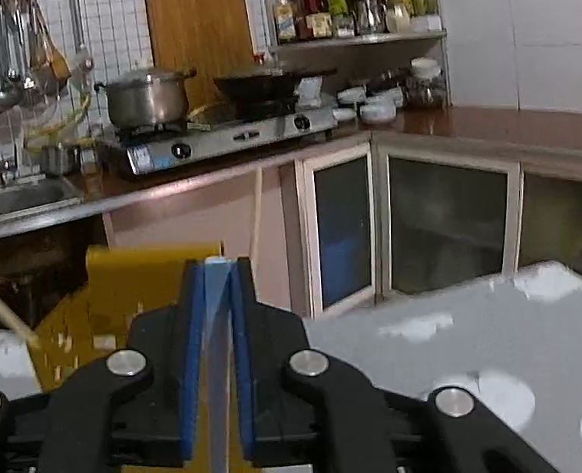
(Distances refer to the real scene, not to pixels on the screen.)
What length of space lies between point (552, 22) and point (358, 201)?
0.996 m

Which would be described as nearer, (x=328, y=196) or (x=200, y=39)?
(x=328, y=196)

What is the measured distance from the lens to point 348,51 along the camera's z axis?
2.043m

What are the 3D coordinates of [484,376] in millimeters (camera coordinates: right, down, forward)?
(182, 136, 406)

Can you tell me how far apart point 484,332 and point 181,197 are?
3.115 ft

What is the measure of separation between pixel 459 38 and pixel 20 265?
1808 mm

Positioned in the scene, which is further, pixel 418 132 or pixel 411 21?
pixel 411 21

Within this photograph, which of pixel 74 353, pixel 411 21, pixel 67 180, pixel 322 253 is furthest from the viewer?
pixel 411 21

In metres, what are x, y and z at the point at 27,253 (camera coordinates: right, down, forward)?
(-0.658, 0.063, 1.066)

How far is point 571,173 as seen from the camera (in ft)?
3.444

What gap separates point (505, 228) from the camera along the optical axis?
127.8 cm

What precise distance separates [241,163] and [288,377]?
1258mm

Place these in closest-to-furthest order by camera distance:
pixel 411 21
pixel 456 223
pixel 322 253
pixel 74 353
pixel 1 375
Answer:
1. pixel 74 353
2. pixel 1 375
3. pixel 456 223
4. pixel 322 253
5. pixel 411 21

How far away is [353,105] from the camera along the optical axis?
195.9 cm

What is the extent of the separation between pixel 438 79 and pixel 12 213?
5.480ft

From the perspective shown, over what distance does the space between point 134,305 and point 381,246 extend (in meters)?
1.422

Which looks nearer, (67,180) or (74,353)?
(74,353)

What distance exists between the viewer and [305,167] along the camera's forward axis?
1.438m

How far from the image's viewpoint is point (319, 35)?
1807 millimetres

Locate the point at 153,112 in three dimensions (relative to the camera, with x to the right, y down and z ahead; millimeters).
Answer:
(-395, -353, 1286)

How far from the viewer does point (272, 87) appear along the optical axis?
149.1 centimetres

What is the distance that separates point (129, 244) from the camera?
1.178 metres

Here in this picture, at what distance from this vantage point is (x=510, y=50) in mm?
1611
